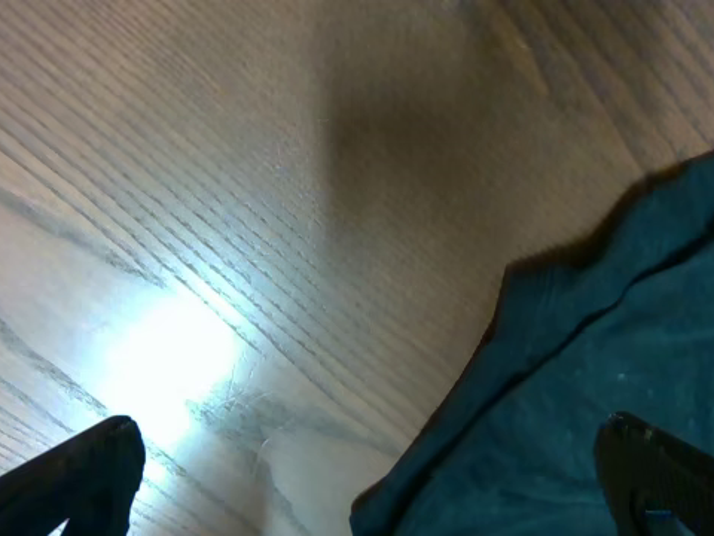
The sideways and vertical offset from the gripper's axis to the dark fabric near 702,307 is 18 centimeters to the right and 6 centimeters down.
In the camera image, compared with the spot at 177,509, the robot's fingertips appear higher.
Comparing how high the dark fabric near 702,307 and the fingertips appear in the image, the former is higher.
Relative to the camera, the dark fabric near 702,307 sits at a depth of 25 centimeters.
